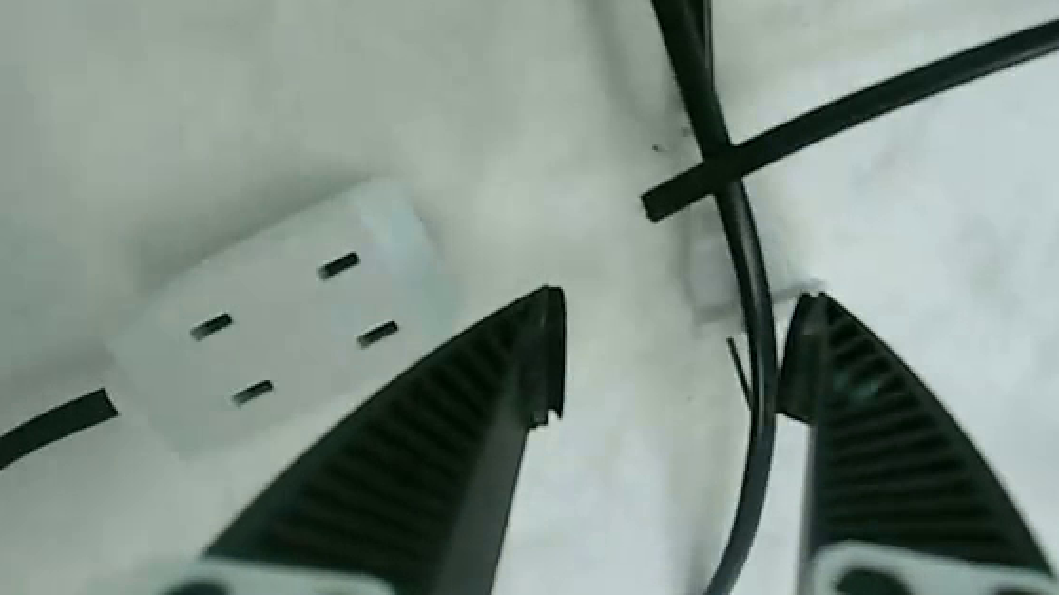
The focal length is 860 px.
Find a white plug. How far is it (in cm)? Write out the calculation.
Location: (324, 307)
Edges: (120, 407), (435, 250)
Size in pixels = √((435 - 120)² + (407 - 250)²) = 352 px
True size ≈ 6.1 cm
Depth = focal length · true size / size in pixels = 860 · 6.1 / 352 = 14.9 cm
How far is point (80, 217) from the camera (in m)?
0.142
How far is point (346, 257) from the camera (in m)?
0.144
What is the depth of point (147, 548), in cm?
15.5
